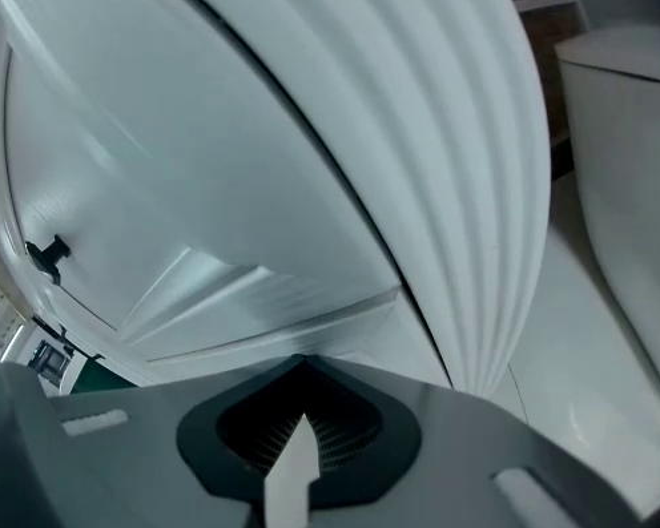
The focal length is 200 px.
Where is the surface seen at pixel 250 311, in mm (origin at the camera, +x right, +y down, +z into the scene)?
(-32, 20, 77)

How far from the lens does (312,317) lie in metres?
0.092

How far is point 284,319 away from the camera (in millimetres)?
95

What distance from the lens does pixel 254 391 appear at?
0.217ft

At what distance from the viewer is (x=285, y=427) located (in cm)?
8.0

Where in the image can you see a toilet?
(651, 192)

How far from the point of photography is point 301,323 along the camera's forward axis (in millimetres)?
95

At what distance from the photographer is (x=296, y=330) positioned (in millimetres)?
97

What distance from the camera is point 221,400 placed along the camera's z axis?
57mm

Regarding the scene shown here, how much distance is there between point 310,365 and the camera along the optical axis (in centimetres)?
8.9
